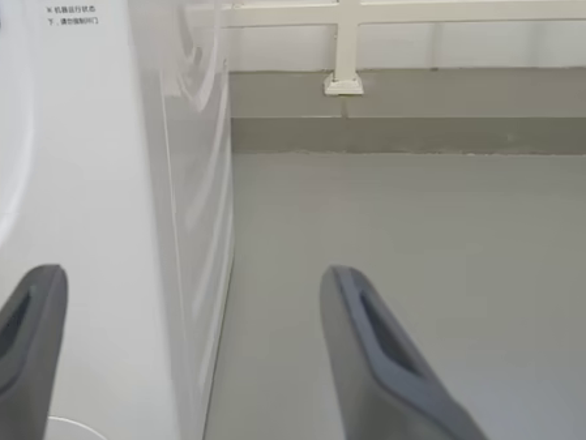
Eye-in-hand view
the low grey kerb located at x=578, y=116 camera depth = 117 centimeters
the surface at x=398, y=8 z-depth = 115 centimeters
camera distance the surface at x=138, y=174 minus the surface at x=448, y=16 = -79 centimeters
